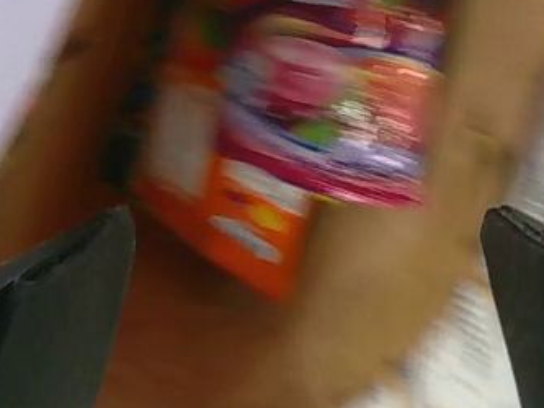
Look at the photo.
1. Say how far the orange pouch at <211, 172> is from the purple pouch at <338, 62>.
0.126 m
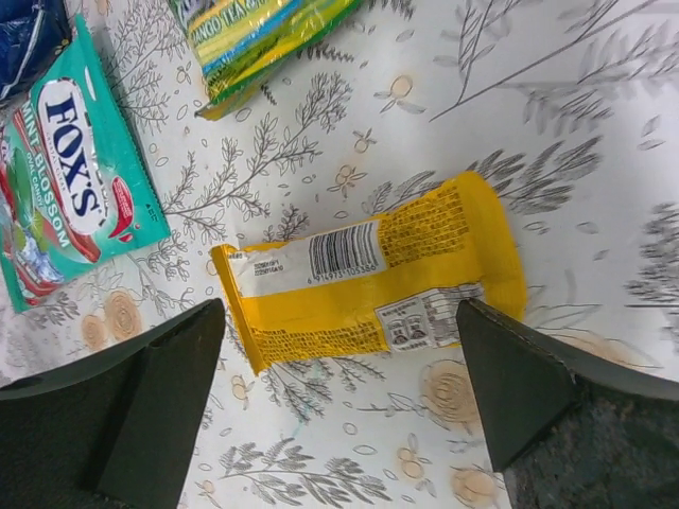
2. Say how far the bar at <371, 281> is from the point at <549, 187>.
0.070 m
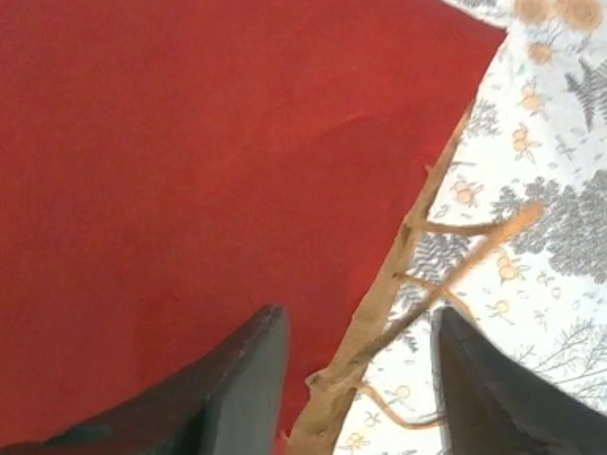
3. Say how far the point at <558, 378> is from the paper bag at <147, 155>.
0.295 m
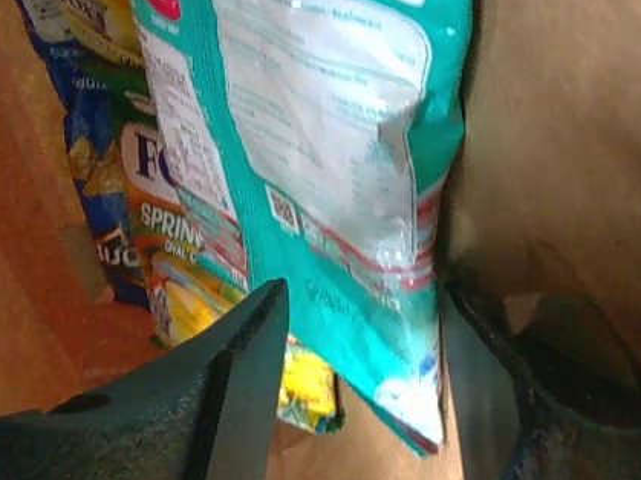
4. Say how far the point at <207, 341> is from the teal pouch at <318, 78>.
0.054 m
